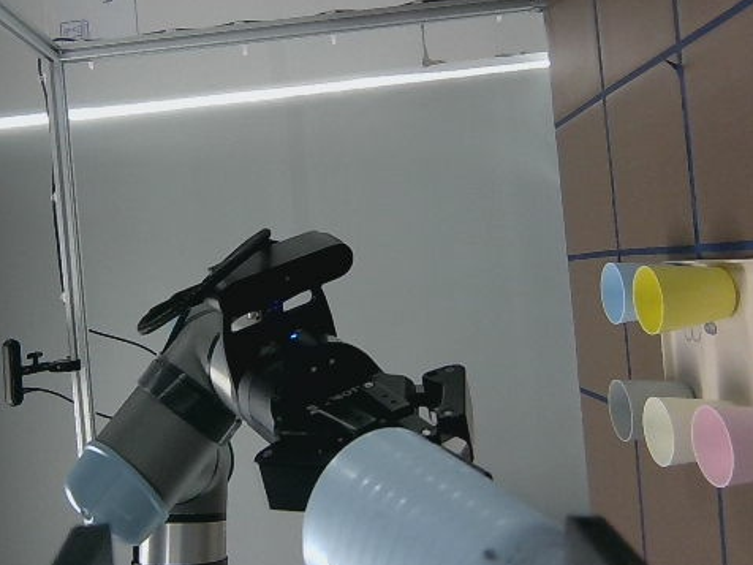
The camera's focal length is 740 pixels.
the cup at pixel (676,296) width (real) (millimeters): 67
